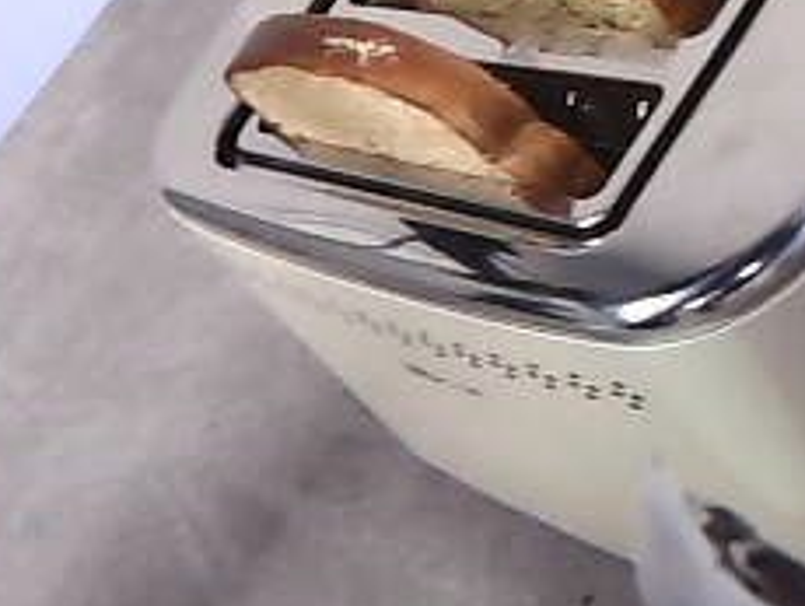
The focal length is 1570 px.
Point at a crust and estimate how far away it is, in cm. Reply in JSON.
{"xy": [337, 47], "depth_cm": 40.7}
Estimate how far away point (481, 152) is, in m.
0.395
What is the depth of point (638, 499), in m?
0.449
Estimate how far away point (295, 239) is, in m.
0.452
